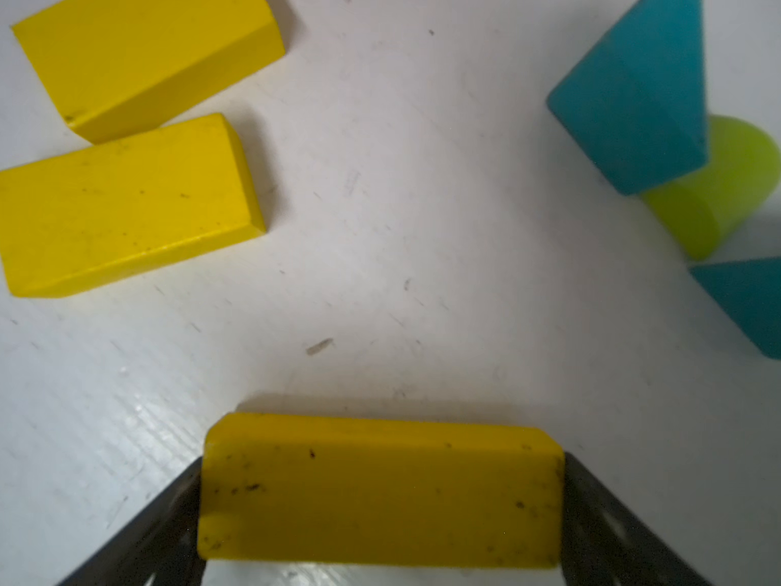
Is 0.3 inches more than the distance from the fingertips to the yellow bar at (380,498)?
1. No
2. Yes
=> 1
